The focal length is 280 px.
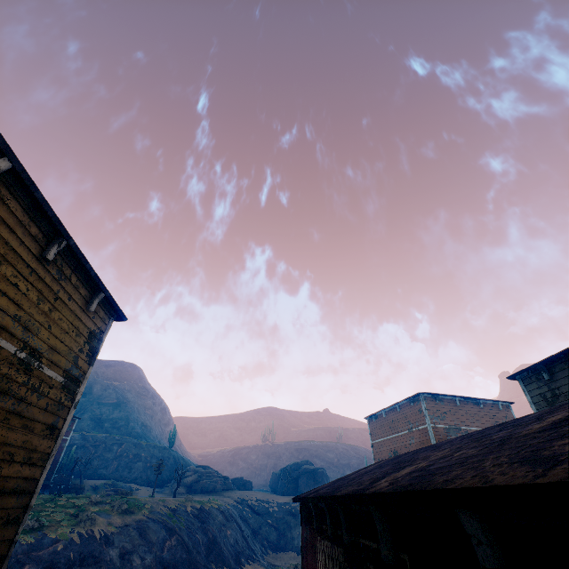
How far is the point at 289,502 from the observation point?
39812 millimetres

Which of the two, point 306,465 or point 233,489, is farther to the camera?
point 306,465

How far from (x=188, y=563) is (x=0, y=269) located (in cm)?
2720

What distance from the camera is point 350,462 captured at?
68188mm

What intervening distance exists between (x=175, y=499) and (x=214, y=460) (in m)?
58.7

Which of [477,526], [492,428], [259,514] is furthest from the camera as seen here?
[259,514]

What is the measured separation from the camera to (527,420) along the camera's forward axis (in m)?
3.23

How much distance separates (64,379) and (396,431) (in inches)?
928

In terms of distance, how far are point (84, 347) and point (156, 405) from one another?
78.7 meters

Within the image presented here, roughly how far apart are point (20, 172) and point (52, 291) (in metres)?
2.22

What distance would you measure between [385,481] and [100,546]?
24.0 metres

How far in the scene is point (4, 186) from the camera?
4395 millimetres

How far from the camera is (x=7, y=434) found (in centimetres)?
473

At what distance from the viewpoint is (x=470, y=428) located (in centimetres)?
2027

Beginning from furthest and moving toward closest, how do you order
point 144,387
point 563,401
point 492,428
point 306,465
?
point 144,387 > point 306,465 > point 563,401 > point 492,428

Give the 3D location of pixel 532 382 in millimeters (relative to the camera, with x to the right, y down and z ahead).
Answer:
(9213, 3655, 10586)

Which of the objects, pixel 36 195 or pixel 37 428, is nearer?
pixel 36 195

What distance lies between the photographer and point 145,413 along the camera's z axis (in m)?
66.4

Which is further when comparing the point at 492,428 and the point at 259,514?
the point at 259,514

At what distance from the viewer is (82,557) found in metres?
16.8

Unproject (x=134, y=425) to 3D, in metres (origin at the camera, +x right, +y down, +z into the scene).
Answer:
(-30.74, 28.91, 58.38)

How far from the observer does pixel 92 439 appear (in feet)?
154

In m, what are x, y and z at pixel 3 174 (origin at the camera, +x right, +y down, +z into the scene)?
(-4.30, -1.68, 4.35)
